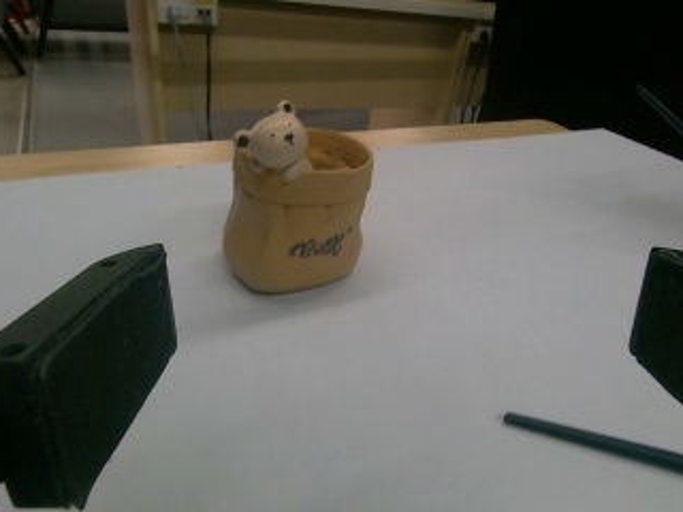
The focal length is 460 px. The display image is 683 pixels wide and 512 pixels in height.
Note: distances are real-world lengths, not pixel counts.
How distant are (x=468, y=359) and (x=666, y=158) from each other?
1.673ft

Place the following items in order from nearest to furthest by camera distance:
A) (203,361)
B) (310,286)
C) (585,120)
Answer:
(203,361) < (310,286) < (585,120)

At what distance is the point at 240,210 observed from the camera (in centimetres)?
25.5

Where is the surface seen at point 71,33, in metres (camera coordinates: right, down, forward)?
(-2.199, -1.821, 3.785)

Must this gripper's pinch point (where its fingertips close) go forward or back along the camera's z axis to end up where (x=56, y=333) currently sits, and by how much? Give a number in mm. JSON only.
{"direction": "back", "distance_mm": 51}

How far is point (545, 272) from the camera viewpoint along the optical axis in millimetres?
326

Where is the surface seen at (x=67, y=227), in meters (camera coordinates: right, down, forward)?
(-0.177, -0.019, 0.301)

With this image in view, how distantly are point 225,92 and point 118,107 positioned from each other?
1245 mm

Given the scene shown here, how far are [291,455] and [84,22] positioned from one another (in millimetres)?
3919

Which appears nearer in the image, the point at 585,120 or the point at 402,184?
the point at 402,184

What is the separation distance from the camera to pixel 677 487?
19.4cm

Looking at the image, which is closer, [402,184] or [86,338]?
[86,338]

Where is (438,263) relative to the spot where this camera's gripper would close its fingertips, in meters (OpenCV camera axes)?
(0.054, -0.001, 0.207)

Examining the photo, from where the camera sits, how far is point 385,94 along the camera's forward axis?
1843 mm

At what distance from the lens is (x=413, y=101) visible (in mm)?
1917

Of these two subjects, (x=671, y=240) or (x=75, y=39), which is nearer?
(x=671, y=240)

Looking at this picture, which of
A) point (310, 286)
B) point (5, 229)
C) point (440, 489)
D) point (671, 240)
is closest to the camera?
point (440, 489)

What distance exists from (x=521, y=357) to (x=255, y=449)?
0.15 metres

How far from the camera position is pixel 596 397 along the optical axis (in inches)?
9.12

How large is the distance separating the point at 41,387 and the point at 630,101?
4.871ft

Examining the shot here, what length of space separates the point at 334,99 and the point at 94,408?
1.80 meters

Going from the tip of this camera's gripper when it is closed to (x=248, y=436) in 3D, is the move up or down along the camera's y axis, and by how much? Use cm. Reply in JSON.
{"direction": "down", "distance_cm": 6.9}

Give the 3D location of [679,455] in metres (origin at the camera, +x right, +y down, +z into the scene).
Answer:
(0.151, 0.089, 0.201)

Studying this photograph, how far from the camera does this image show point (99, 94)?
103.16 inches

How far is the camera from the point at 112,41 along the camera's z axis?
367.8 centimetres

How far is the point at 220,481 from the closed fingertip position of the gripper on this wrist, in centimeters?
11.7

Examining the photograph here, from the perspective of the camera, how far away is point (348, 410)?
0.686 ft
